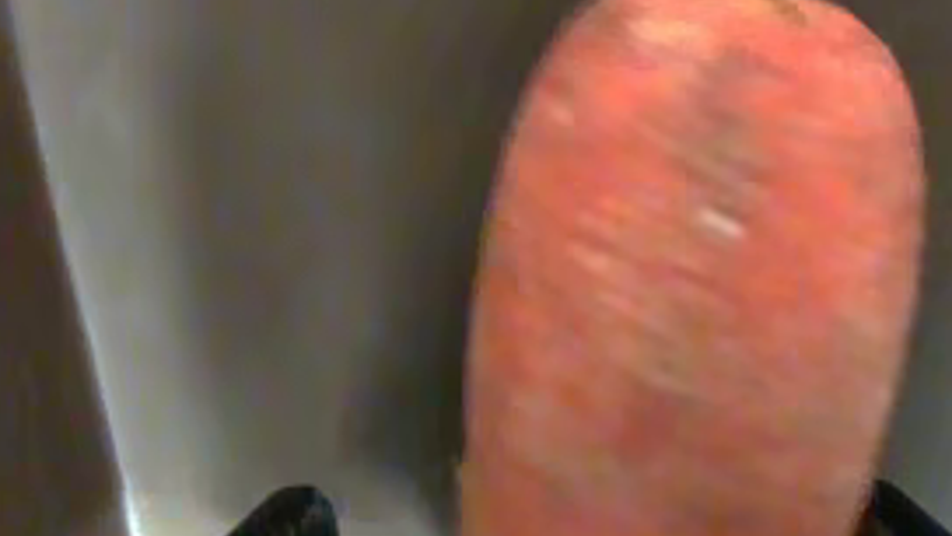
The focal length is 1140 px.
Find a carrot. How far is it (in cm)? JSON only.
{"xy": [694, 296], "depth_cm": 7.1}
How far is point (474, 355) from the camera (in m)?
0.082
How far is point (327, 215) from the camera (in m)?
0.094
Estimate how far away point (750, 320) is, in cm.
7.1
